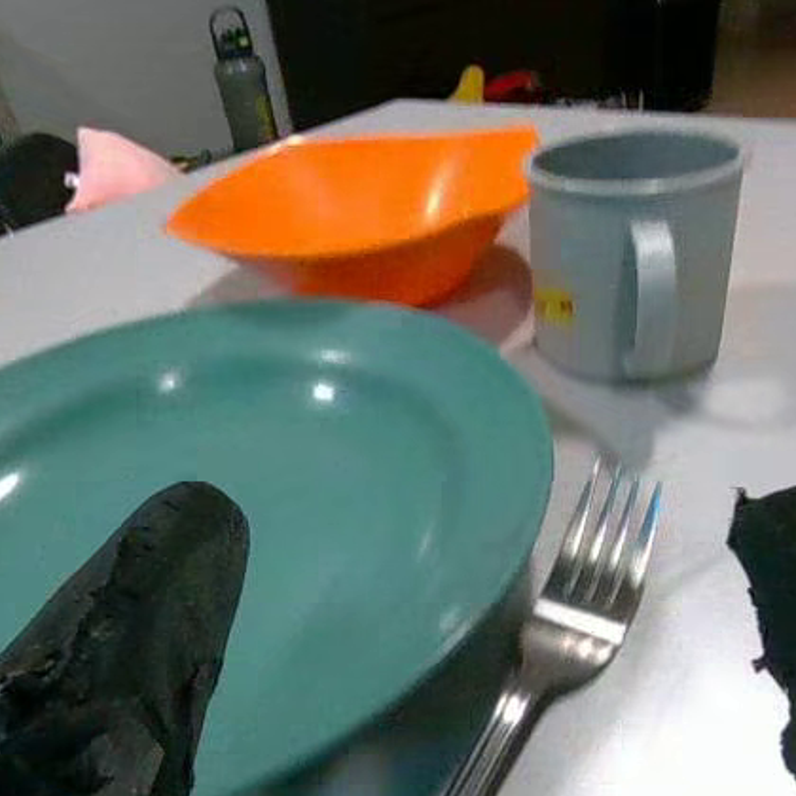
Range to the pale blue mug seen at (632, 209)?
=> 9.6in
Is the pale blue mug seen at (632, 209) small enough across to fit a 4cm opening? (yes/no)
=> No
